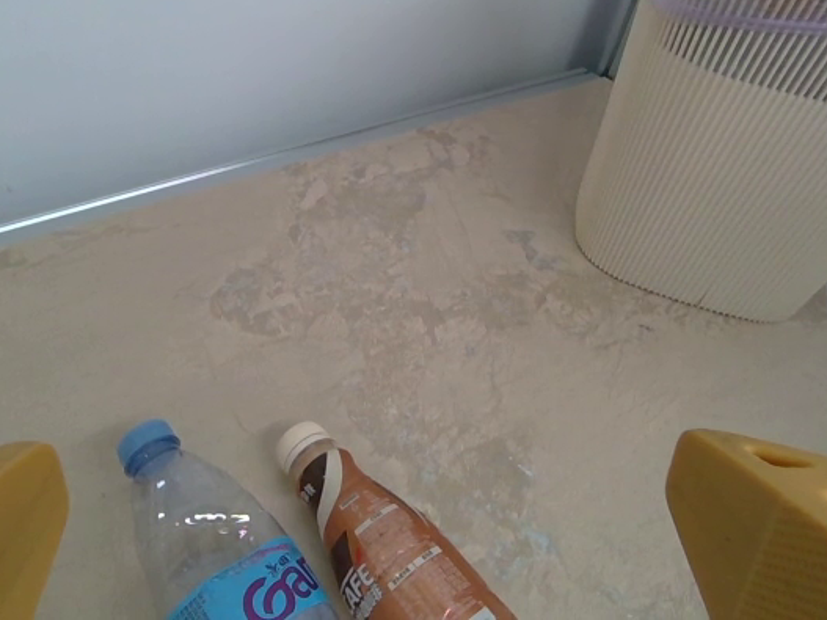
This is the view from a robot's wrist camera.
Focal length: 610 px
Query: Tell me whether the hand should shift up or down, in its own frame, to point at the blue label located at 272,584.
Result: down
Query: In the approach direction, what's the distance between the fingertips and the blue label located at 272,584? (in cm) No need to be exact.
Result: 11
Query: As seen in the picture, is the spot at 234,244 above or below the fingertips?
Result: Above
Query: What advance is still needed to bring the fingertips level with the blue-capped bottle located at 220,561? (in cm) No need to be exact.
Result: 12
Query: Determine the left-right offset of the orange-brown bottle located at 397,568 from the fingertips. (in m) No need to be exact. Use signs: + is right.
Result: +0.02
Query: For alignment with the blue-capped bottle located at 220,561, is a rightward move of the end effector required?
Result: No
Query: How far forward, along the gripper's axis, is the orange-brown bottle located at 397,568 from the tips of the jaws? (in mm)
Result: 116
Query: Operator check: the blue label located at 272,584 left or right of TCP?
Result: left
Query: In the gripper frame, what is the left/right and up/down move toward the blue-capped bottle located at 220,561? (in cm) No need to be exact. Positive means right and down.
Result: [-6, +19]
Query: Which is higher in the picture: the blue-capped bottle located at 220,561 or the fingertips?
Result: The fingertips
